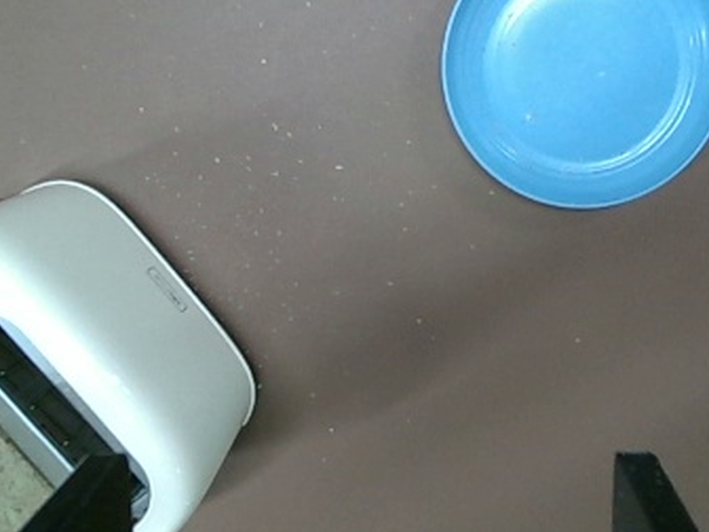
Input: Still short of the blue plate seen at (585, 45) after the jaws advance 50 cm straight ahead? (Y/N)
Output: N.
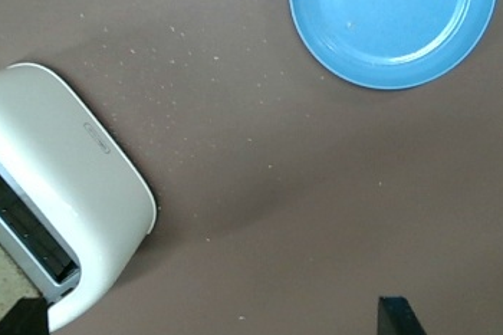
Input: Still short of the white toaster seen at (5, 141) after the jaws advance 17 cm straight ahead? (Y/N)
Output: Y.
